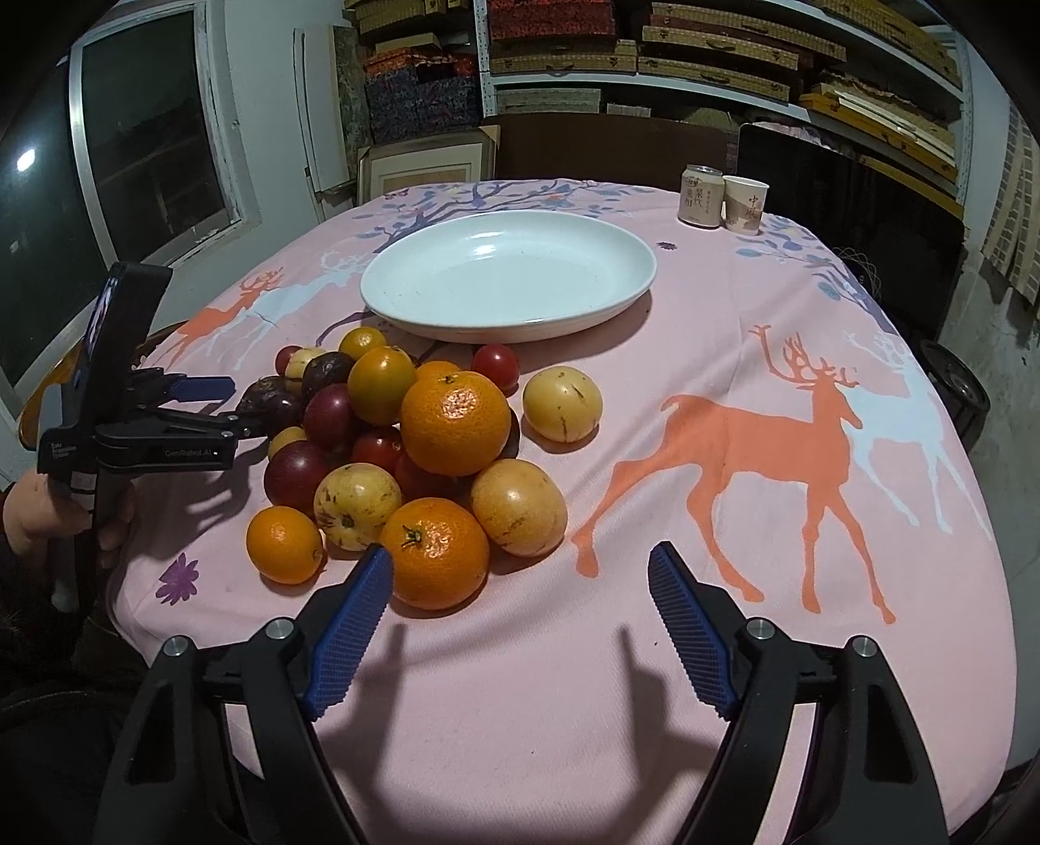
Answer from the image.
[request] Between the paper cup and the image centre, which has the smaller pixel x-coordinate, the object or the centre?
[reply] the centre
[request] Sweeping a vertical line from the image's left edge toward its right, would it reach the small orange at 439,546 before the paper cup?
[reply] yes
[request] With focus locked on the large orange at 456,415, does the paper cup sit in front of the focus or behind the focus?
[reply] behind the focus
